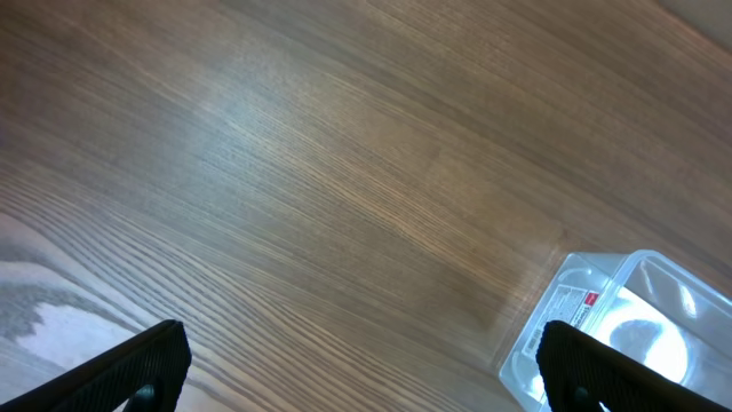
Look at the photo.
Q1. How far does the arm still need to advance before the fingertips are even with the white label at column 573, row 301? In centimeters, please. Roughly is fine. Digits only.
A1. 20

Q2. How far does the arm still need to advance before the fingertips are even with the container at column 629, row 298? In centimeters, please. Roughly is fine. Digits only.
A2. 26

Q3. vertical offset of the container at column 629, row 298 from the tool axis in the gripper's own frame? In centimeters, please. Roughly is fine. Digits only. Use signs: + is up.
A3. -20

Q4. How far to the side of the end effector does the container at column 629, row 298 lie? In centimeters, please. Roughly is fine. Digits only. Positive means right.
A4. +29

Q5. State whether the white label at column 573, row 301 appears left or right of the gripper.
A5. right

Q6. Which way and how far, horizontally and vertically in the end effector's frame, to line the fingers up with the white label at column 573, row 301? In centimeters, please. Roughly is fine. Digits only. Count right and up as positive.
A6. +20, -16

